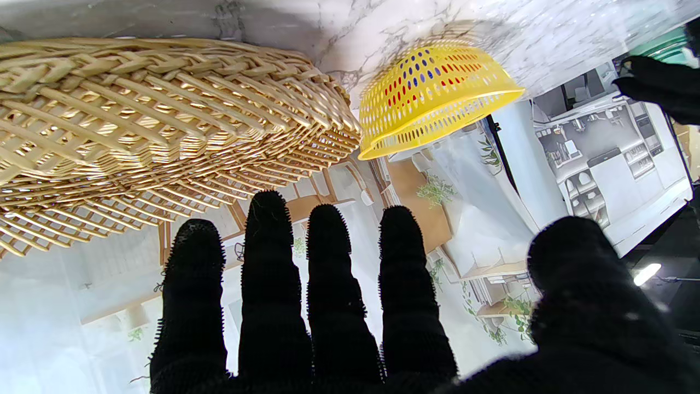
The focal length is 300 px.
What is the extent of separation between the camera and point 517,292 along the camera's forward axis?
3.780 feet

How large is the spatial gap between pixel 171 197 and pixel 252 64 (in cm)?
21.3

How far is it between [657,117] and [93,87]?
4756mm

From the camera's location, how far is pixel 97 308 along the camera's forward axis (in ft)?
1.711

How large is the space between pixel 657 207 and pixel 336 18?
12.041 feet

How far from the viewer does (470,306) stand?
1039 millimetres

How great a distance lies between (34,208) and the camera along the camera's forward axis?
9.37 inches

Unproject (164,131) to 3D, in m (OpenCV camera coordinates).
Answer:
(-0.079, -0.030, 0.132)

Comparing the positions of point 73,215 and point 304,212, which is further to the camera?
point 304,212

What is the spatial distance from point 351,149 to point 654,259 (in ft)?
16.852

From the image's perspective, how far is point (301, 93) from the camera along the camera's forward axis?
187 mm

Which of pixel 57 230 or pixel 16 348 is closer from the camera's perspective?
pixel 57 230

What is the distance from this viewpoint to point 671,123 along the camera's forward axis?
3353mm

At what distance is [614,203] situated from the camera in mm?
2281

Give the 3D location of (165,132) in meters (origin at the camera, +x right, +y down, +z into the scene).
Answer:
(-0.079, -0.030, 0.133)

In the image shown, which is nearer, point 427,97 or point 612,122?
point 427,97

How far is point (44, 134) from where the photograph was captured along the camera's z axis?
0.115m

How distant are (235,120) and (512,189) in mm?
1332

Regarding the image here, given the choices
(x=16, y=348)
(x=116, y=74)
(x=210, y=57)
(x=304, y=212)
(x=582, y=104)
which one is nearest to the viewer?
(x=116, y=74)

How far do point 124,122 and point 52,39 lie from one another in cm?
6.4

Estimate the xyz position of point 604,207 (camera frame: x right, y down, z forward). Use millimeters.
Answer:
(1931, 57, 2183)

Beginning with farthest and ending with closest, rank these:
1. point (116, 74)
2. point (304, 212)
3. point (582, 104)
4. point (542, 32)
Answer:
point (582, 104), point (304, 212), point (542, 32), point (116, 74)

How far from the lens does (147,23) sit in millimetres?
153
